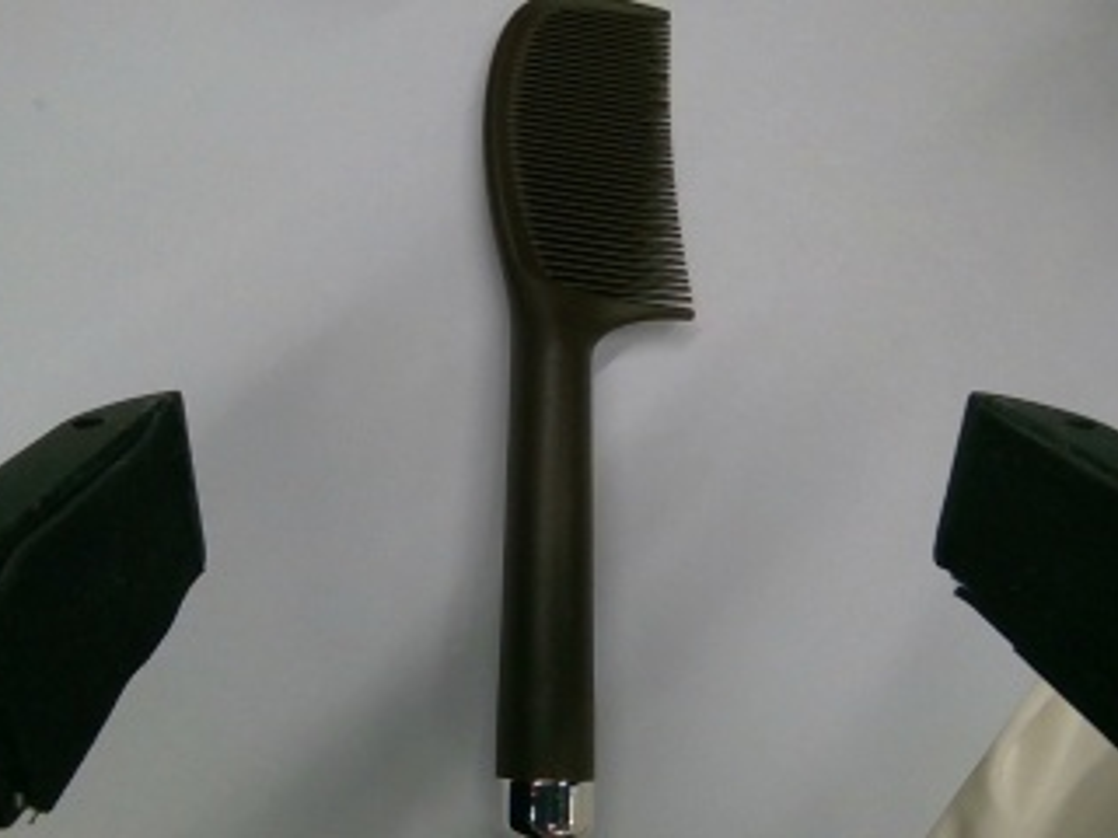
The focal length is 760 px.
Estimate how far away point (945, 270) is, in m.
0.207
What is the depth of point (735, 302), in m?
0.196
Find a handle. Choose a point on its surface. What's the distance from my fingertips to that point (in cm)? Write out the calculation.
Where the fingertips would meet: pixel (588, 432), depth: about 11.2 cm
Handle: pixel (543, 748), depth: about 13.7 cm
Forward = object depth - fingertip depth = 13.7 - 11.2 = 2.5 cm
Right of the fingertips: about -0.6 cm
Down from the fingertips: about 5.8 cm
Total distance = sqrt(forward^2 + right^2 + down^2) = sqrt(2.5^2 + (-0.6)^2 + 5.8^2) = 6.3 cm
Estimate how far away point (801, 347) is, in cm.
19.4
